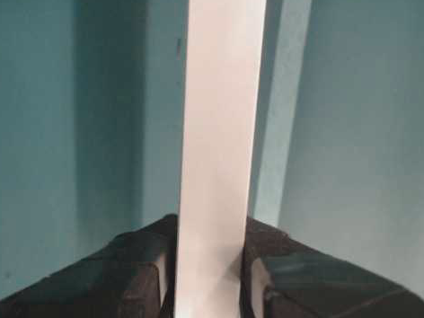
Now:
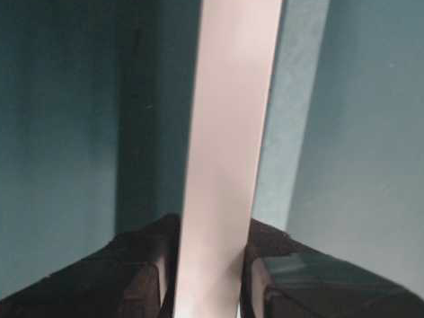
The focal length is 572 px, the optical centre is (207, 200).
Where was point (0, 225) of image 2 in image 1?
[83, 177]
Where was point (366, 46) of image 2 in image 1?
[338, 47]
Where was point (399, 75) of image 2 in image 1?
[361, 66]
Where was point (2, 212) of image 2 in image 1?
[84, 168]
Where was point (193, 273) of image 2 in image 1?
moved
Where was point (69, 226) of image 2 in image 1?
[131, 177]
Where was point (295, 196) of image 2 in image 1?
[291, 153]
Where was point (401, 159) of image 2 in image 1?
[365, 126]
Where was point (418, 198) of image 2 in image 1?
[378, 153]
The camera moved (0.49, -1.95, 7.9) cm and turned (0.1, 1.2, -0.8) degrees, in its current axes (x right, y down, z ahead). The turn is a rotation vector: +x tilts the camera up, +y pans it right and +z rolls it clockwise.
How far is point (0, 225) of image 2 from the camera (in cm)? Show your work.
Match in image 1: (83, 177)
Lens distortion: small
Corrected for the turn = (83, 177) rotated by (-0.1, -1.2, 0.8) degrees = (71, 176)
Shift in x = 71 - 0 = 71 px
Pixels from centre = 71 - 207 = -136 px
Depth = (focal length * move right - pixels from centre * move ahead) / shift = (572 * 0.49 - (-136) * 7.9) / 71 = (280.28 - (-1074.4)) / 71 = 1354.68 / 71 = 19.1 cm
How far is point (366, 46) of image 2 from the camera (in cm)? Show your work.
Match in image 1: (338, 47)
Lens distortion: small
Corrected for the turn = (338, 47) rotated by (-0.1, -1.2, 0.8) degrees = (327, 51)
Shift in x = 327 - 366 = -39 px
Pixels from centre = 327 - 207 = 120 px
Depth = (focal length * move right - pixels from centre * move ahead) / shift = (572 * 0.49 - 120 * 7.9) / (-39) = (280.28 - 948) / (-39) = -667.72 / (-39) = 17.1 cm
